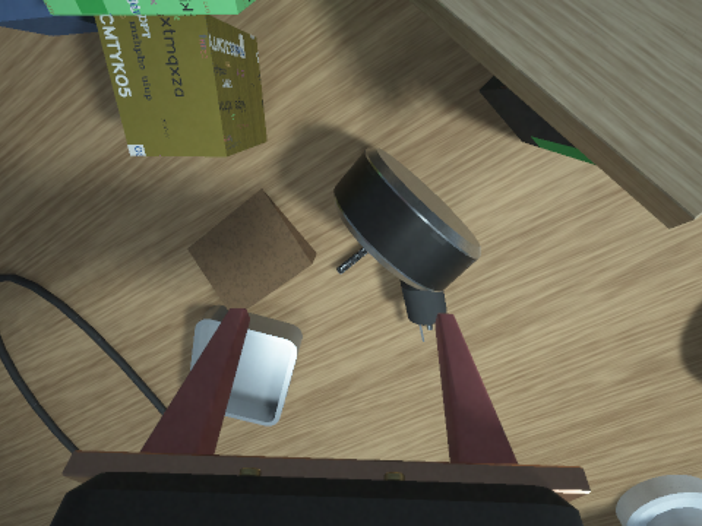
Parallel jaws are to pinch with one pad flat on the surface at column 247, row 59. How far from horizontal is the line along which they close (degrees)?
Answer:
0
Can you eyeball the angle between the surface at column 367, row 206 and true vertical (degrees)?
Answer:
51
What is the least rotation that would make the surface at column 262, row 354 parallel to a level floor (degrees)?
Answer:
0
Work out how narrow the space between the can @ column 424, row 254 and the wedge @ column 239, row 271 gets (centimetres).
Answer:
4.9
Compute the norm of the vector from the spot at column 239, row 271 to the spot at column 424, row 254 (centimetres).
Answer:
14.9
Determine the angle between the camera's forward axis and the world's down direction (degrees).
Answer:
25
